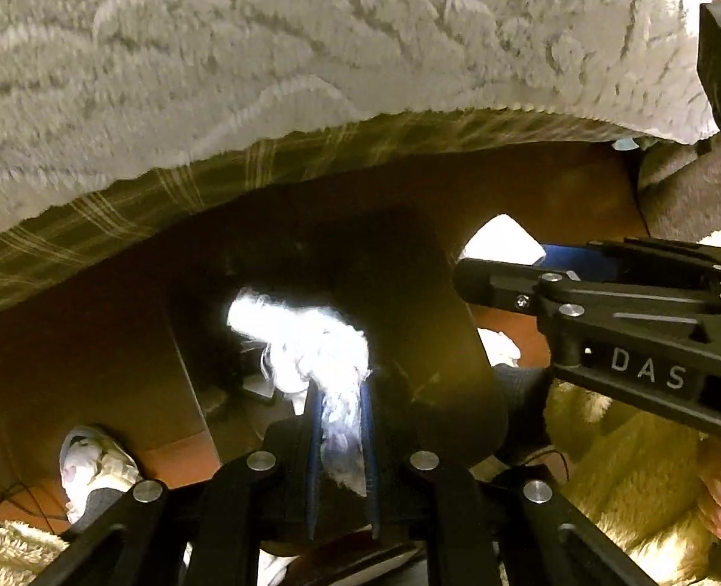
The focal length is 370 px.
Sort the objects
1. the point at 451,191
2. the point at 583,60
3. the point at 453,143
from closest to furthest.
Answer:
1. the point at 583,60
2. the point at 453,143
3. the point at 451,191

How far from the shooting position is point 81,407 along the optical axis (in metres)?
0.438

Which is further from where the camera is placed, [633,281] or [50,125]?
[633,281]

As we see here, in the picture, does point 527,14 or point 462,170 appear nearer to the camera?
point 527,14

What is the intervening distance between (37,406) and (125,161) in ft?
1.912

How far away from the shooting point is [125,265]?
50.1cm

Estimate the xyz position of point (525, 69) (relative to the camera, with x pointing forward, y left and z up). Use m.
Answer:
(0.143, -0.082, 0.109)

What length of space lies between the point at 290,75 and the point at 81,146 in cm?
7.4

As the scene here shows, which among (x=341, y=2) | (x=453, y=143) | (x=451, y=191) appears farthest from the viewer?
(x=451, y=191)

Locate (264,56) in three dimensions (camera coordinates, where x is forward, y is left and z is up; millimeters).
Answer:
(94, 29, 73)

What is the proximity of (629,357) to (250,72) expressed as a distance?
0.136m

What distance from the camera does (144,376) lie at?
18.89 inches

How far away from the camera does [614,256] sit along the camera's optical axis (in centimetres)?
12.2

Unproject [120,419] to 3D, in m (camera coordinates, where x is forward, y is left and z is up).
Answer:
(0.457, 0.368, -0.195)

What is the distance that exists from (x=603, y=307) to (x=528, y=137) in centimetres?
22.4

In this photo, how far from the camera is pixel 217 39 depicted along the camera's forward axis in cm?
8.2

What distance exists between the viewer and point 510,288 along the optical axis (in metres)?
0.106

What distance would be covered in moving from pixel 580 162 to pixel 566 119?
0.795 metres

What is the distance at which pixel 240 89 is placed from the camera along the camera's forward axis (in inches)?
4.06

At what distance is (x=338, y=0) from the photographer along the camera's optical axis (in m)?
0.085

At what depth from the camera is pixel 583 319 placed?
0.075 meters

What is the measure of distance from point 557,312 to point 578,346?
0.42 inches
